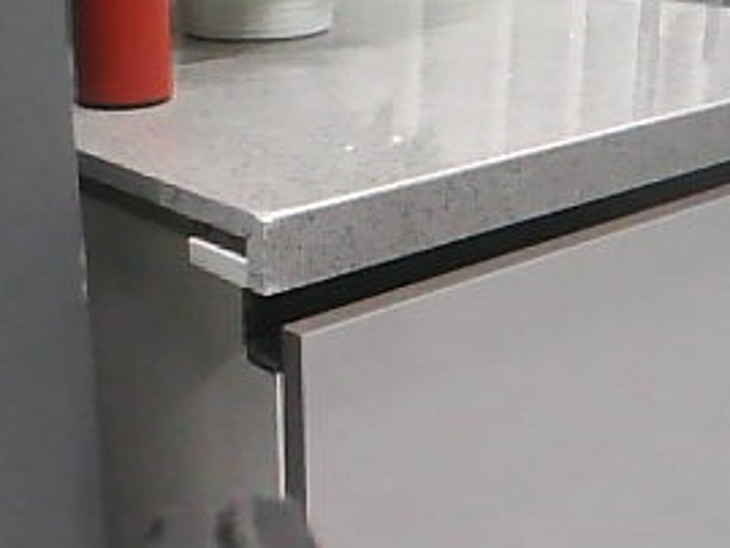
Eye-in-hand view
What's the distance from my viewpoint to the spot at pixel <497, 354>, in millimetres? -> ~791 millimetres.
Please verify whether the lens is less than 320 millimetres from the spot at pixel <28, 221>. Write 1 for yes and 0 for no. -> 0
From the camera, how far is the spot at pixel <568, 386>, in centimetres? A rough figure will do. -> ~85 centimetres.
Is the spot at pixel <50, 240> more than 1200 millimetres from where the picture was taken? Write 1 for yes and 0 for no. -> 0
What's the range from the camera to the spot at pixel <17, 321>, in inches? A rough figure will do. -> ~22 inches.
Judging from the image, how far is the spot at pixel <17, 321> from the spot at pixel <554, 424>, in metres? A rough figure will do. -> ~0.40 metres.
